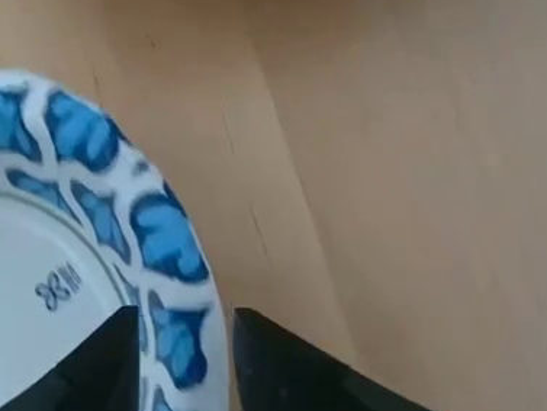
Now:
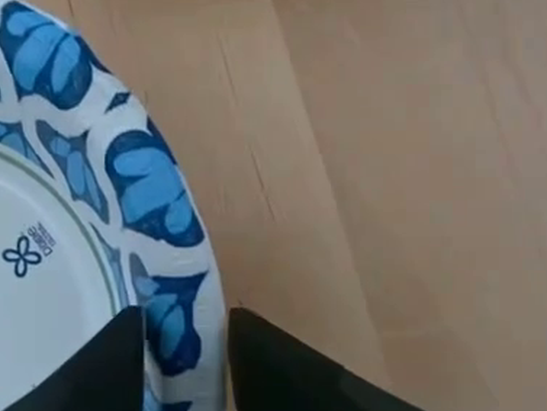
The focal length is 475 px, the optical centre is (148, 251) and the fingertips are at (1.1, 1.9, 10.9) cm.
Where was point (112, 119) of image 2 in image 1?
[135, 182]
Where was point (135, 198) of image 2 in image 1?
[153, 245]
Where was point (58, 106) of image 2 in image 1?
[91, 171]
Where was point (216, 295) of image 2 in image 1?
[220, 324]
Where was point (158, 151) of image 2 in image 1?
[173, 208]
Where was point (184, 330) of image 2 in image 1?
[193, 353]
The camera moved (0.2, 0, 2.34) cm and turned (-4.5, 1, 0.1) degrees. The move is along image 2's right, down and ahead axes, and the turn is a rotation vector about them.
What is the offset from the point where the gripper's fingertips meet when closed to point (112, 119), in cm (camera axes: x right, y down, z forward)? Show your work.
In image 1: (135, 182)
Lens distortion: small
Corrected for the turn = (135, 182) rotated by (4.5, -1, -0.1) degrees = (126, 143)
Parallax in y = 143 - 119 = 24 px
Pixels from centre = 143 - 251 = -108 px
Depth = (focal length · move down - pixels from centre · move ahead) / parallax = (475 · 0 - (-108) · 2.34) / 24 = (0 - (-252.72)) / 24 = 252.72 / 24 = 10.5 cm
Right of the camera = (x - centre x) · depth / focal length = (112 - 148) · 10.5 / 475 = -0.8 cm
Down from the camera = (y - centre y) · depth / focal length = (119 - 251) · 10.5 / 475 = -2.9 cm
From the fingertips = (right, down, depth) - fingertips = (-0.8, -2.9, 10.5) - (1.1, 1.9, 10.9) = (-1.9, -4.8, -0.4) cm
Would closing now pinch that exact spot? no
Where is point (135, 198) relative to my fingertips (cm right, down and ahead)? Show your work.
In image 1: (153, 245)
Lens distortion: small
Corrected for the turn = (153, 245) rotated by (4.5, -1, -0.1) degrees = (145, 208)
Parallax in x = 145 - 135 = 10 px
Pixels from centre = 145 - 148 = -3 px
Depth = (focal length · move right - pixels from centre · move ahead) / parallax = (475 · 0.2 - (-3) · 2.34) / 10 = (95 - (-7.02)) / 10 = 102.02 / 10 = 10.2 cm
Right of the camera = (x - centre x) · depth / focal length = (135 - 148) · 10.2 / 475 = -0.3 cm
Down from the camera = (y - centre y) · depth / focal length = (198 - 251) · 10.2 / 475 = -1.1 cm
From the fingertips = (right, down, depth) - fingertips = (-0.3, -1.1, 10.2) - (1.1, 1.9, 10.9) = (-1.4, -3.0, -0.7) cm
Would closing now pinch that exact spot? no
